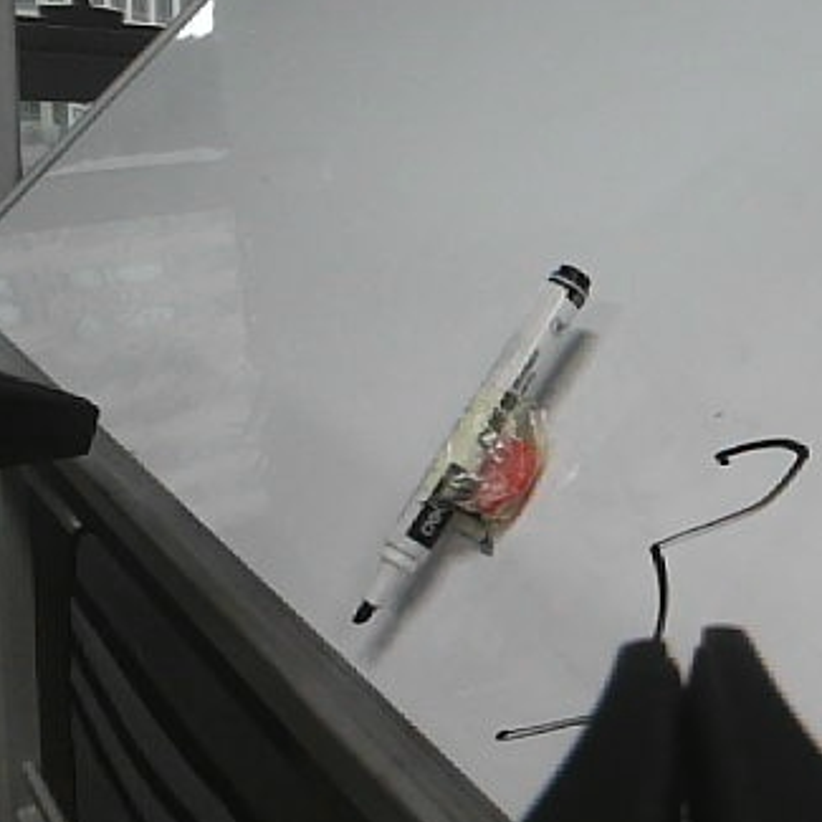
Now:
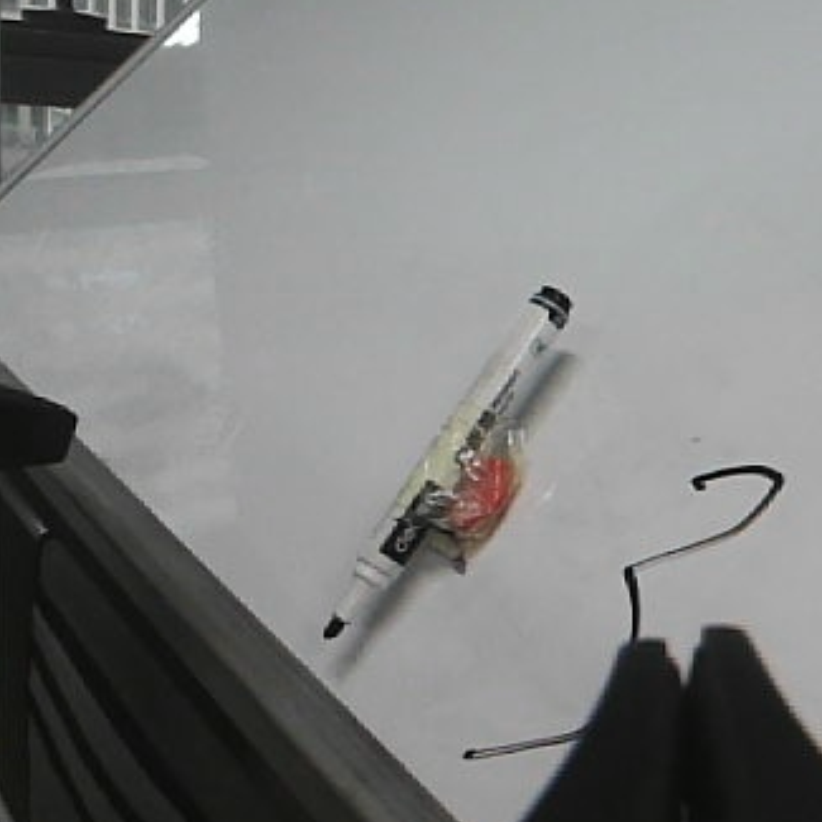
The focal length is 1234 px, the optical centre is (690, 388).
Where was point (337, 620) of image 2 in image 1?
[367, 606]
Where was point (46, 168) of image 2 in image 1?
[66, 163]
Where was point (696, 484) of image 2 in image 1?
[720, 459]
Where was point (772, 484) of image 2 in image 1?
[797, 457]
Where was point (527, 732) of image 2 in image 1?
[558, 712]
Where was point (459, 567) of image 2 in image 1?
[485, 549]
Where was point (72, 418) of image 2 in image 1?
[94, 411]
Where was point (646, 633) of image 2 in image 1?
[674, 610]
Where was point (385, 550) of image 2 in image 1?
[412, 533]
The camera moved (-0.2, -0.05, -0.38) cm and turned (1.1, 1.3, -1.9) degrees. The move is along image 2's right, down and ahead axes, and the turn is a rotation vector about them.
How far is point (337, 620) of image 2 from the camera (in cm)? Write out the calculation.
Same point in image 1: (367, 606)
Lens distortion: small
Corrected for the turn = (367, 606) rotated by (-1.1, -1.3, 1.9) degrees = (328, 621)
Parallax in x = 328 - 337 = -9 px, too small to triangulate
Depth ~ 40.4 cm
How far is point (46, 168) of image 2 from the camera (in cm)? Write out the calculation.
Same point in image 1: (66, 163)
Lens distortion: small
Corrected for the turn = (66, 163) rotated by (-1.1, -1.3, 1.9) degrees = (40, 164)
Parallax in x = 40 - 46 = -6 px, too small to triangulate
Depth ~ 84.5 cm
